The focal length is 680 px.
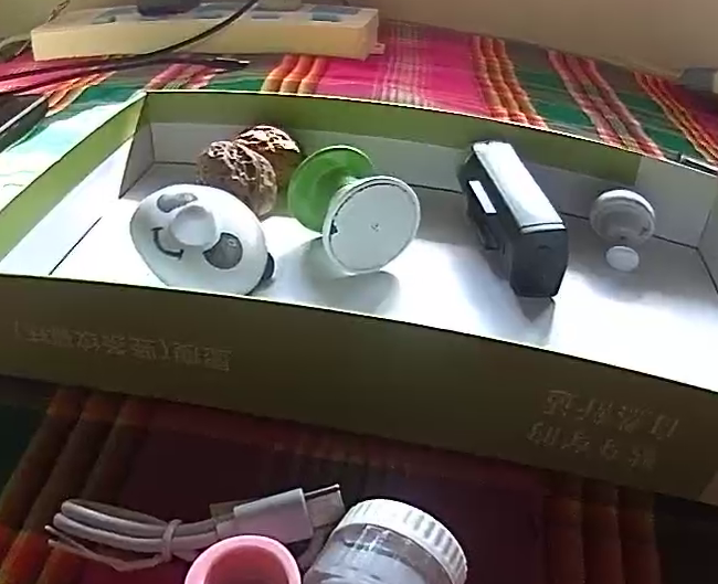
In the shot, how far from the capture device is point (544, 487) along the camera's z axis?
0.158 meters

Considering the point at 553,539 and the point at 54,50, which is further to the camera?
the point at 54,50

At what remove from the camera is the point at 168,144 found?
284 millimetres

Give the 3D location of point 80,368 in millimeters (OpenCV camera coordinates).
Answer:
(-71, 18, 164)

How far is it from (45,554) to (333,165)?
0.151m

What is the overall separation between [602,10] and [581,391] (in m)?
0.504

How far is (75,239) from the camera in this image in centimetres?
22.6

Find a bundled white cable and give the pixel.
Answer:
(185,528)

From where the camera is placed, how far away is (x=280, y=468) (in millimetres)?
156

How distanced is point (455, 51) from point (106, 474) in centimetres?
44.9

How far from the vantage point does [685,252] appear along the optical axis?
265 millimetres

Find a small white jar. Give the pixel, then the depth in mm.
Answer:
(389,577), 108 mm

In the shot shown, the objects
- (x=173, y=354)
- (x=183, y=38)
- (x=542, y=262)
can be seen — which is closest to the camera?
(x=173, y=354)

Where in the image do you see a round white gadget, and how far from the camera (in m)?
[201, 241], 0.199 m

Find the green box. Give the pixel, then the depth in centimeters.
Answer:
(372, 395), 15.6 centimeters

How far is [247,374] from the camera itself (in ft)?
0.518

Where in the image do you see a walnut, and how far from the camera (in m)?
(251,158), 0.235 m

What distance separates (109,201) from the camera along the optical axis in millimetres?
250

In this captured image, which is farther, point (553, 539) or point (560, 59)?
point (560, 59)

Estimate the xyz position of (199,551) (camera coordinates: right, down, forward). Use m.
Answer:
(-0.032, 0.052, 0.126)

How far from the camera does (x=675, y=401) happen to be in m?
0.140

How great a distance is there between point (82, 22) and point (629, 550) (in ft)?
1.667

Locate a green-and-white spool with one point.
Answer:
[356, 202]
